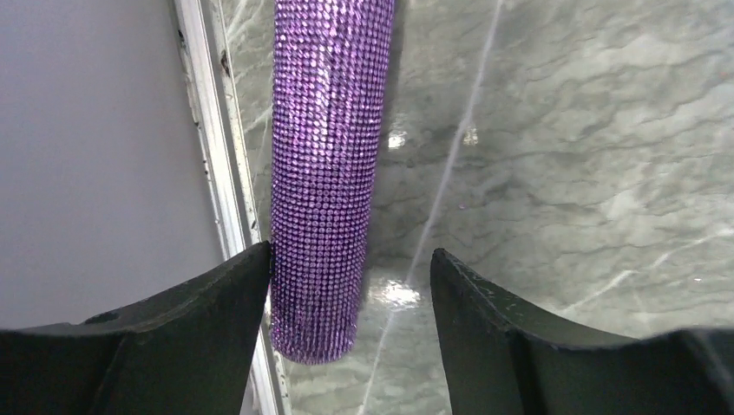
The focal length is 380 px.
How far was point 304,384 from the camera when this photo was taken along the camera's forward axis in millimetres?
192

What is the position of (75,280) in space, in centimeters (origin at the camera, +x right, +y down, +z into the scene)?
(-10.5, 2.6, 13.3)

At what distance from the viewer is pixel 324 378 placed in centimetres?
18.9

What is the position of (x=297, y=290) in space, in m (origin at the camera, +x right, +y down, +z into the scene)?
(-0.026, 0.031, 0.138)

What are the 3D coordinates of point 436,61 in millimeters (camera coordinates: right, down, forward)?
(27, -57, 147)

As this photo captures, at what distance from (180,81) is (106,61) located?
3.4 centimetres

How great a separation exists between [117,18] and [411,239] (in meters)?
0.160

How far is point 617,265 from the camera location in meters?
0.153

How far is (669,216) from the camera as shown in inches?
5.73

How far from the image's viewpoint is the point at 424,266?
0.547ft

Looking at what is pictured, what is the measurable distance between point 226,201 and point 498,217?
4.99 inches

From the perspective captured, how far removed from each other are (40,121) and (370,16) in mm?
117

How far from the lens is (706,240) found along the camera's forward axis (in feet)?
0.477

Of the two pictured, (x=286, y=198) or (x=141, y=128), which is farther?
(x=141, y=128)

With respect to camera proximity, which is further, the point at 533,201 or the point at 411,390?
the point at 411,390

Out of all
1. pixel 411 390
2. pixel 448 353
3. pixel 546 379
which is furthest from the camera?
pixel 411 390

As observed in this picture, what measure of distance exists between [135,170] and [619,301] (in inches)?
8.48

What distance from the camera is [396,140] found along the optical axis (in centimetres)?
15.6

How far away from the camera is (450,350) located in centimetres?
11.3

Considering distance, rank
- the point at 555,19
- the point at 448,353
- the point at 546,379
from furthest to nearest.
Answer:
1. the point at 555,19
2. the point at 448,353
3. the point at 546,379

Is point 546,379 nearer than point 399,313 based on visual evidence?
Yes

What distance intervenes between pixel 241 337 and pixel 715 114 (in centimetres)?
18.2

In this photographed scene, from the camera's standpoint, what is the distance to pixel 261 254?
0.134 metres
